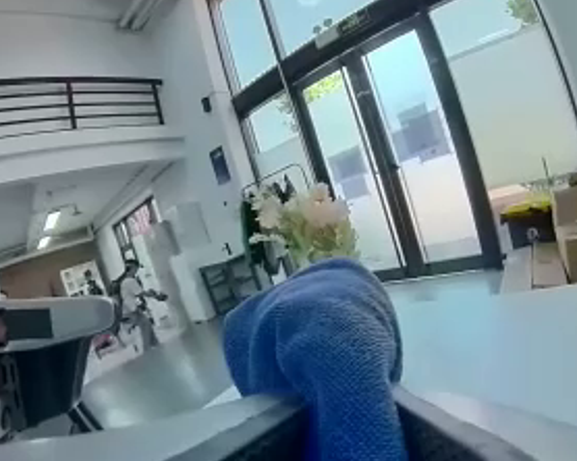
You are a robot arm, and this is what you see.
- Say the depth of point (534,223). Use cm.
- Depth: 180.7 cm.
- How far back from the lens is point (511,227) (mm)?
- It's roughly 1937 mm from the lens.
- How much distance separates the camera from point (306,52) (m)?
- Depth: 3.074 m.
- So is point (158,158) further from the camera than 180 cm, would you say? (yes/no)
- Yes
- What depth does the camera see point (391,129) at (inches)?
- Somewhere near 108.4 in.
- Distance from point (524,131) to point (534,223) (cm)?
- roughly 77.3 cm
